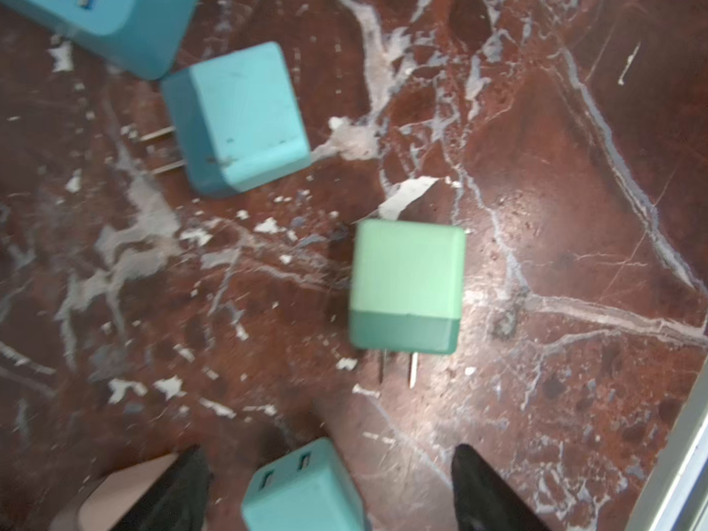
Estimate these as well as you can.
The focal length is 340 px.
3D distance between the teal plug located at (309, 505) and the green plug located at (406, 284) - 3.5 inches.
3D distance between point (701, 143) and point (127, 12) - 9.1 inches.
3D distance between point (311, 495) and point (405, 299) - 3.2 inches.
